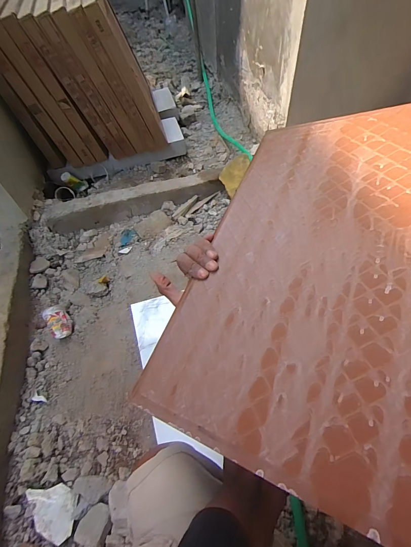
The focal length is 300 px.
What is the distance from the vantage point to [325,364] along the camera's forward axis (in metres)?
0.269

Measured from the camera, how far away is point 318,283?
319 mm

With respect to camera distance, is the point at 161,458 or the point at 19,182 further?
the point at 19,182

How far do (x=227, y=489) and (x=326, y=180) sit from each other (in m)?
0.414

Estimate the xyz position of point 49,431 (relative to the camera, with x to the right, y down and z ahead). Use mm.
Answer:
(-379, 384, 717)

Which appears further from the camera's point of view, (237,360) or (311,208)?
(311,208)

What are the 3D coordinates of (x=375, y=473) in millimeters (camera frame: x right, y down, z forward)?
(122, 143, 211)

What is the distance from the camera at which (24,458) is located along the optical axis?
685mm

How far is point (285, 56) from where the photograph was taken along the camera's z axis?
0.869 metres

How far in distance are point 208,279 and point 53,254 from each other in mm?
829

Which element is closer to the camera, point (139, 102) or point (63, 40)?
point (63, 40)

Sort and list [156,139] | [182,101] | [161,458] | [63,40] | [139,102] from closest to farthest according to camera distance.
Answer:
[161,458]
[63,40]
[139,102]
[156,139]
[182,101]

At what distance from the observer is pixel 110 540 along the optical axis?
617mm

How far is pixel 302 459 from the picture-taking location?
23.5 cm

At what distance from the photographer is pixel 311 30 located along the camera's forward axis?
2.548 ft

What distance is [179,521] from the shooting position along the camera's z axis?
12.69 inches

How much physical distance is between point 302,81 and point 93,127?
0.738 meters

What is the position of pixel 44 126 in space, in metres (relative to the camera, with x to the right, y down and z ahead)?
(-0.562, -0.516, 1.032)

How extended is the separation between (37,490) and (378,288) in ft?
2.615

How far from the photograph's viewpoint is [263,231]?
39.9cm

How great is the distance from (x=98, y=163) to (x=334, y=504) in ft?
4.232

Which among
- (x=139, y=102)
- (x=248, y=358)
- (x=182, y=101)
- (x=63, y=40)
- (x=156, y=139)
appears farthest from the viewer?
(x=182, y=101)

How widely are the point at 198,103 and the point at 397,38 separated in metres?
0.966
